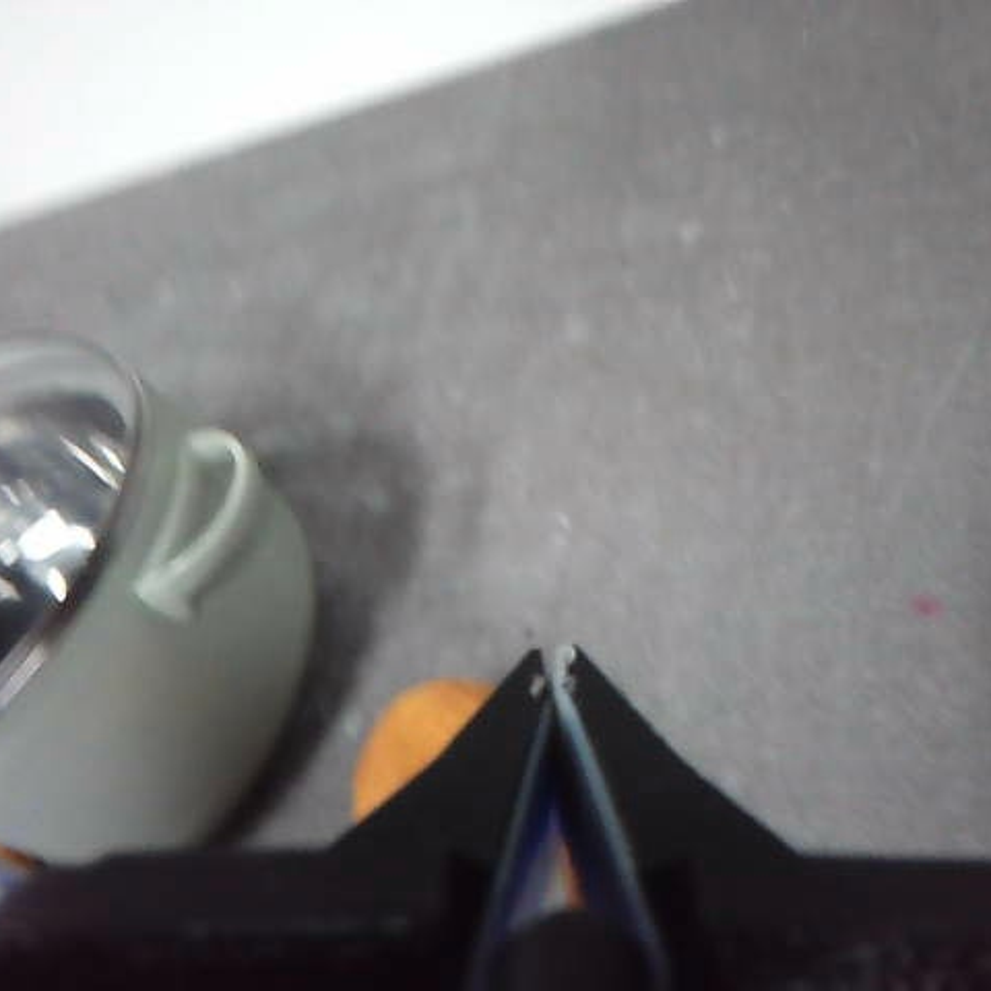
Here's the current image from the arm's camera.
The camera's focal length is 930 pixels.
(1) The lid at (x=9, y=438): how far in front of the fingers, along the direction the hand points (cm)? Digits only.
Solution: 28.6
